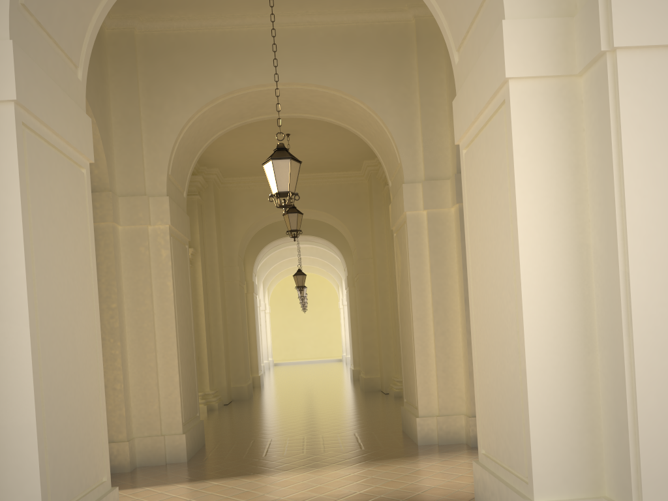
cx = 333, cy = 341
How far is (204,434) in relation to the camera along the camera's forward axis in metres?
10.1

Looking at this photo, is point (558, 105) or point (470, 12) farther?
point (470, 12)

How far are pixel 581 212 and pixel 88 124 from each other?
4.48m

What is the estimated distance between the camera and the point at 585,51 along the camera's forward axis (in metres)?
4.09

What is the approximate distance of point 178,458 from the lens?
857 centimetres

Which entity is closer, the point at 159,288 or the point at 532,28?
the point at 532,28

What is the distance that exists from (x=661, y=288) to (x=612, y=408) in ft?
2.96

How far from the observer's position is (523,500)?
436 cm

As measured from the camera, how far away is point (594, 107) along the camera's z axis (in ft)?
13.5

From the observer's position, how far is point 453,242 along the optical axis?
8670 millimetres

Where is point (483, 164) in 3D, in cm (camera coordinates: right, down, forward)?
(129, -153, 494)

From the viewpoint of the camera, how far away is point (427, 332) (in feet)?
28.8

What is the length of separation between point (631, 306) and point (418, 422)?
5103mm

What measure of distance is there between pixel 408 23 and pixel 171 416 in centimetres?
697

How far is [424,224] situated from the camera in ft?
28.7

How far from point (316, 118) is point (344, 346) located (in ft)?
94.4

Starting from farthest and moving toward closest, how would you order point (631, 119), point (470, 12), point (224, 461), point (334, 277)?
point (334, 277) → point (224, 461) → point (470, 12) → point (631, 119)

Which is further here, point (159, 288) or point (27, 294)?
point (159, 288)

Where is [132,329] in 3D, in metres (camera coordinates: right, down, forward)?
(-2.98, -0.19, 8.47)

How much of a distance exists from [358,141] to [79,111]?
1004 cm

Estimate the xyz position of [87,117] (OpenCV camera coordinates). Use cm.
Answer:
(-234, -212, 541)

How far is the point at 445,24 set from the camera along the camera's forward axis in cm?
551

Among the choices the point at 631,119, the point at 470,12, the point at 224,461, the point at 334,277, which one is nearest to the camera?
the point at 631,119
